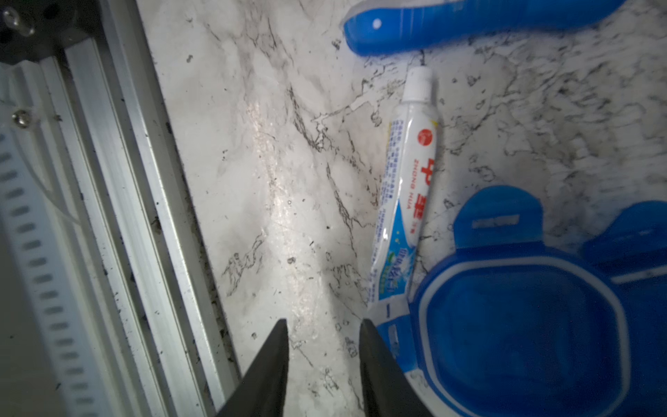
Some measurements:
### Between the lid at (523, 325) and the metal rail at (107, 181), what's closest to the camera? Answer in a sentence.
Looking at the lid at (523, 325) and the metal rail at (107, 181), what sits nearer the lens is the lid.

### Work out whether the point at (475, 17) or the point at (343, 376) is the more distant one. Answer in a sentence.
Between the point at (475, 17) and the point at (343, 376), the object deeper in the scene is the point at (343, 376).

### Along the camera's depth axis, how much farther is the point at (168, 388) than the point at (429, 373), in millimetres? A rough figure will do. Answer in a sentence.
Compared with the point at (429, 373), the point at (168, 388) is farther from the lens by 31 mm.

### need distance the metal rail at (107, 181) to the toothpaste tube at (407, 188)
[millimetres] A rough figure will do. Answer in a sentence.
The straight-line distance between the metal rail at (107, 181) and the toothpaste tube at (407, 188) is 173 mm.

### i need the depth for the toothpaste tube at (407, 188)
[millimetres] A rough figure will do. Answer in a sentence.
Measured from the camera, the toothpaste tube at (407, 188) is 105 mm away.

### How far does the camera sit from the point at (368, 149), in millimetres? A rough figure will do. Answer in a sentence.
The point at (368, 149) lies at roughly 117 mm from the camera.

